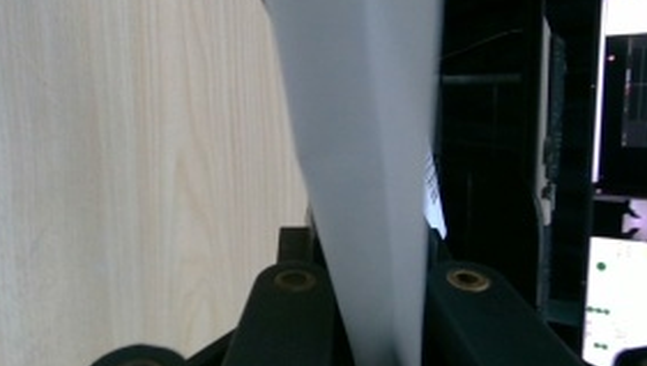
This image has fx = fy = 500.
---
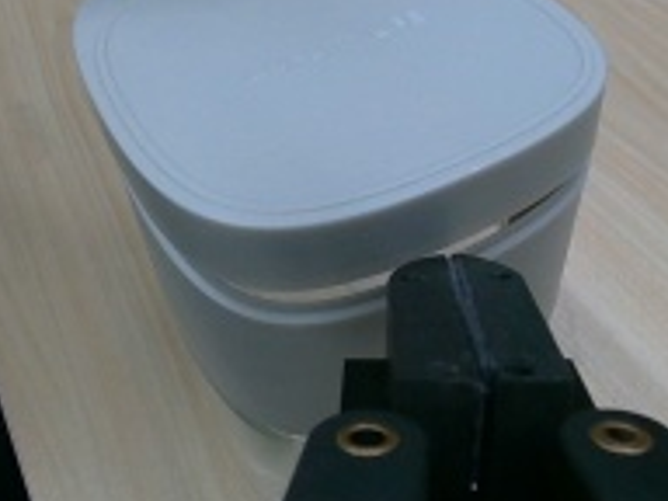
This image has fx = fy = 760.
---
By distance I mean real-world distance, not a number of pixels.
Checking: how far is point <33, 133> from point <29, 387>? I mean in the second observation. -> 0.115 metres
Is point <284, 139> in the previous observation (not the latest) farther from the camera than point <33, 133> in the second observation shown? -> yes
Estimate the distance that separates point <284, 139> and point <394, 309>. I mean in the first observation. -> 0.317 metres
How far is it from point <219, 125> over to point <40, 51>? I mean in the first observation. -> 0.121 metres
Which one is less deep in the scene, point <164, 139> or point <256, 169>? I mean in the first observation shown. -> point <164, 139>
